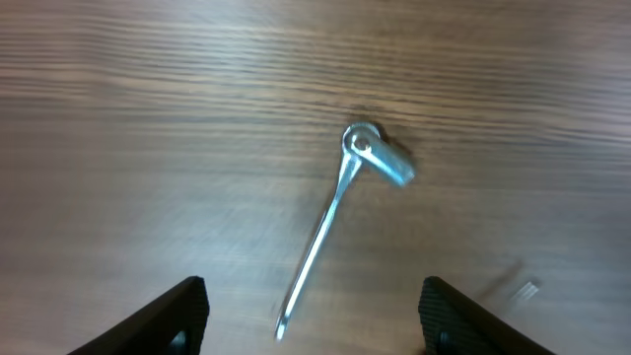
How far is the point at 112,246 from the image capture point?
0.19 metres

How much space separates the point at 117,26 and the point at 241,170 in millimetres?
88

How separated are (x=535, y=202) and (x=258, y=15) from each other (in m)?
0.16

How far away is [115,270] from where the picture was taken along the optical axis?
0.20 metres

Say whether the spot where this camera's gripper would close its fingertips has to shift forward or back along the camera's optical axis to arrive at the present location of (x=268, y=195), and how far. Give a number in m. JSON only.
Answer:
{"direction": "forward", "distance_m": 0.077}

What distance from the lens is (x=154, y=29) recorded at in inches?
5.83

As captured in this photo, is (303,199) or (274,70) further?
(303,199)

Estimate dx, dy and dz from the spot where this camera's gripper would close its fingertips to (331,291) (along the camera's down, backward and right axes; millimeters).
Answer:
(33, -95, 10)

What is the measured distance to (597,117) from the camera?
14.5cm

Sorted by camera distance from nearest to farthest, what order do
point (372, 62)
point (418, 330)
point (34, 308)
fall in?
1. point (372, 62)
2. point (418, 330)
3. point (34, 308)

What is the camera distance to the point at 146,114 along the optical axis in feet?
0.53

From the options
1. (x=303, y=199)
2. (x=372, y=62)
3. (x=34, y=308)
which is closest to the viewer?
(x=372, y=62)

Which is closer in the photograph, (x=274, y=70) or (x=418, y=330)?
(x=274, y=70)

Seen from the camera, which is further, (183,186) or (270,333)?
(270,333)

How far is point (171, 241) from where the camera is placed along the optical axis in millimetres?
188

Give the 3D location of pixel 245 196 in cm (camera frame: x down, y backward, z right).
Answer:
(1.0, -17.3, -3.8)

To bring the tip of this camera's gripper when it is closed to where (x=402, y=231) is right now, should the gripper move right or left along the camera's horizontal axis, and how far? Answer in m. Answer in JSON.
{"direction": "right", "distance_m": 0.048}

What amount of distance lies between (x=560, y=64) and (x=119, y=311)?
0.28 m

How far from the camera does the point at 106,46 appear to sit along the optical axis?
0.15m

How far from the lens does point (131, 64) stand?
155 millimetres

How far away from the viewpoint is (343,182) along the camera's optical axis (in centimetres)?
16.5

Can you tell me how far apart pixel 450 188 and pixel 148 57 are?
162 millimetres

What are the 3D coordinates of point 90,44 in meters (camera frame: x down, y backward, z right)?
(-0.065, -0.153, -0.109)

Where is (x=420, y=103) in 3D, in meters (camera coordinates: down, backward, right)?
(-0.035, -0.149, 0.049)

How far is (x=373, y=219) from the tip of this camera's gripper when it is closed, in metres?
0.08

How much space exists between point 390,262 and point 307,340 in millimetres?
79

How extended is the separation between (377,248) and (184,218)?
4.32 inches
